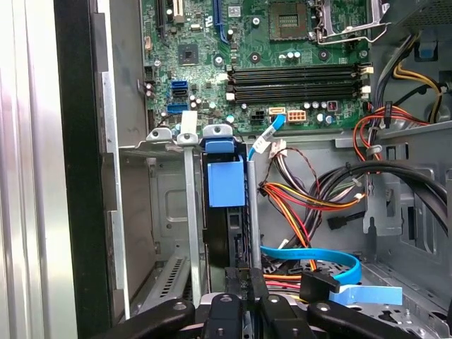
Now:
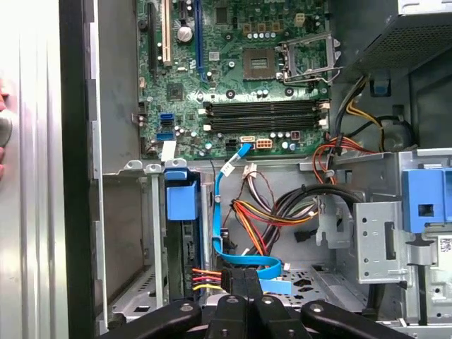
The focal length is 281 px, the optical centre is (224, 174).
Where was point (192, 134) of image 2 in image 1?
[210, 105]
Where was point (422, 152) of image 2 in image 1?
out of view
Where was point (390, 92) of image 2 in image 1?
[437, 56]
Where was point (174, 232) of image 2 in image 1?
[217, 222]
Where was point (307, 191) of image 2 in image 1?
[352, 170]
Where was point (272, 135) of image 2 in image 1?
[307, 105]
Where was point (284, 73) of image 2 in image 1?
[318, 32]
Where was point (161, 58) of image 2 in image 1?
[171, 12]
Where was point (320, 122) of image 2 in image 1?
[364, 89]
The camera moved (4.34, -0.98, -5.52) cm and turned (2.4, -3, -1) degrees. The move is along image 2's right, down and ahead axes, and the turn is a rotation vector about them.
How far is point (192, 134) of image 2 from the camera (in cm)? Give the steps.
Match in image 1: (210, 105)
Lens distortion: small
With the camera's turn undone = (210, 105) rotated by (-2.4, 3, 1) degrees = (226, 117)
Disparity in x = 226 - 192 = 34 px
Pixels from centre = 226 - 224 = 2 px
Depth = (focal length * move right - pixels from centre * move ahead) / disparity = (281 * 4.34 - 2 * (-5.52)) / 34 = (1219.54 - (-11.04)) / 34 = 1230.58 / 34 = 36.2 cm
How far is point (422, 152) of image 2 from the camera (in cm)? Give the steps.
Match in image 1: out of view, so can't triangulate
Estimated depth ~ 20.2 cm
